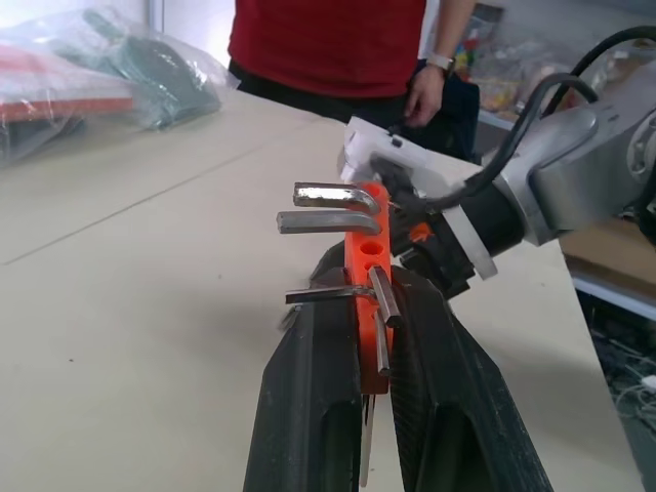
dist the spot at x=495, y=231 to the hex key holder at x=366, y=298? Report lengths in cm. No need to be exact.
approximately 16 centimeters
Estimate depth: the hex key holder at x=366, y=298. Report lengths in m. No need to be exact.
approximately 0.08 meters
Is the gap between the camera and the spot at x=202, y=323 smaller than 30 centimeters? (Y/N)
Y
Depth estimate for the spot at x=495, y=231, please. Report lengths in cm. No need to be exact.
approximately 22 centimeters
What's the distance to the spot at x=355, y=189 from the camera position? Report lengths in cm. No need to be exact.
approximately 9 centimeters
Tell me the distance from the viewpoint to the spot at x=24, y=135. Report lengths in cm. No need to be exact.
approximately 33 centimeters
